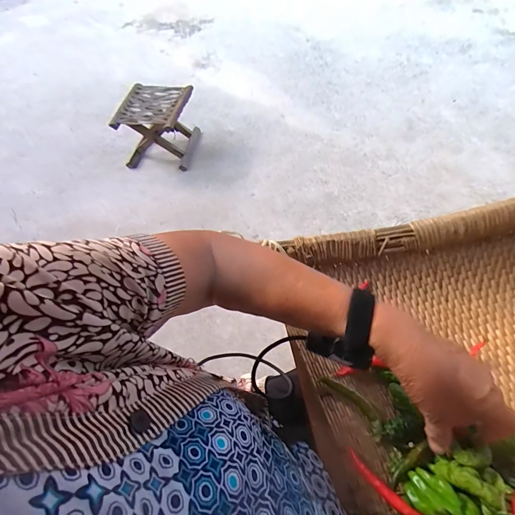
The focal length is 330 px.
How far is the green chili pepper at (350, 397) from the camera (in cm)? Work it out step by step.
Edge pixels: (325, 377), (379, 419)
Actual size ≈ 7.8 cm
Size in the image = √((379 − 325)² + (419 − 377)²) = 68 px
Distance = focal length × actual size ÷ size in the image = 330 × 7.8 ÷ 68 = 37.9 cm
